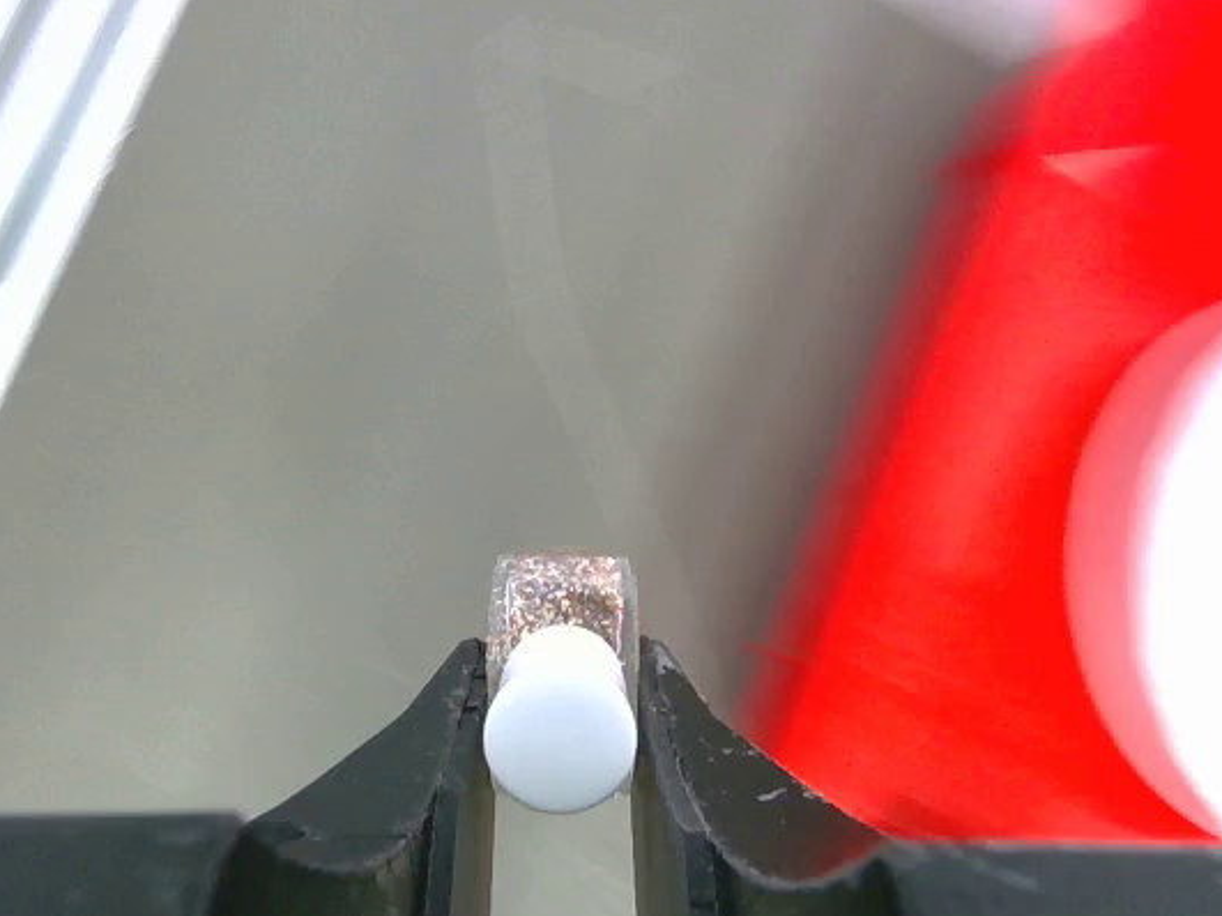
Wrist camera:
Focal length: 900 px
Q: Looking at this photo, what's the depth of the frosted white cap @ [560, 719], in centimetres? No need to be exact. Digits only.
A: 10
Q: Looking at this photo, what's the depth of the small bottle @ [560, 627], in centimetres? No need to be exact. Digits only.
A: 12
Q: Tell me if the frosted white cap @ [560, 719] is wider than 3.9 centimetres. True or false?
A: false
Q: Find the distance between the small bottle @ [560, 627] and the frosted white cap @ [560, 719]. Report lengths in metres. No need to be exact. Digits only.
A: 0.02
